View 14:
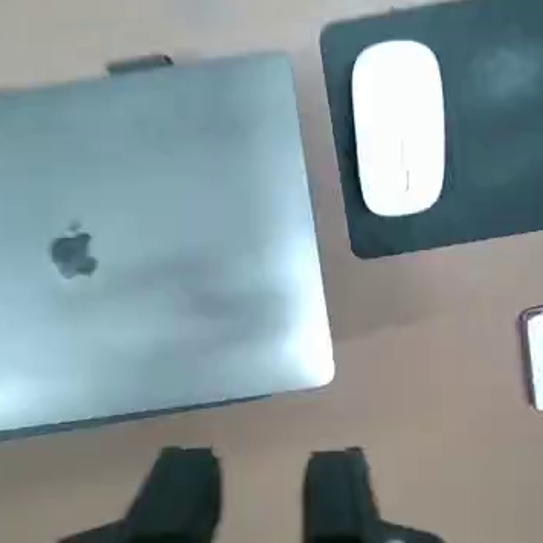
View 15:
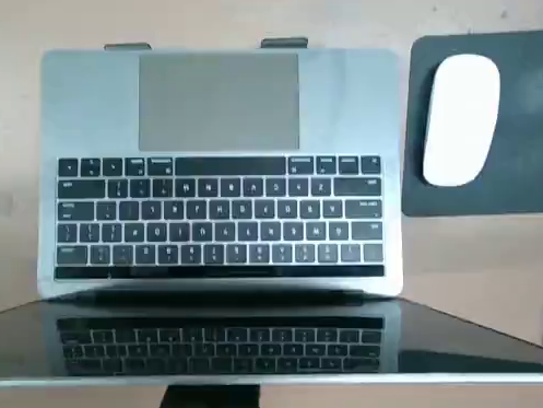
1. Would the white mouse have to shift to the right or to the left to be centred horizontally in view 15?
left
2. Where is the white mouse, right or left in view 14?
right
